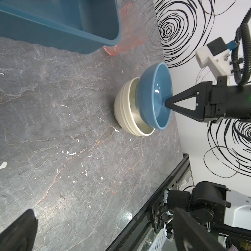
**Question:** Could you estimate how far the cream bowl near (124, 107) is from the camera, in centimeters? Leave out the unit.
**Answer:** 29.0

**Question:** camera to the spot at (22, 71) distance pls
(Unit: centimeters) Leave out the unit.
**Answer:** 19.3

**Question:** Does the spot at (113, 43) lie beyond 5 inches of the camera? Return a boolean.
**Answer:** True

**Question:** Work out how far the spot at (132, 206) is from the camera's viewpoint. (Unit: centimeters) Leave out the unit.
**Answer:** 35.2

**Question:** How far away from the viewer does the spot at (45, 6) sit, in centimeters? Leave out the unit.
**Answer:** 23.3

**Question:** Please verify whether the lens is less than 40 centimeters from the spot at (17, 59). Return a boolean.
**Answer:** True

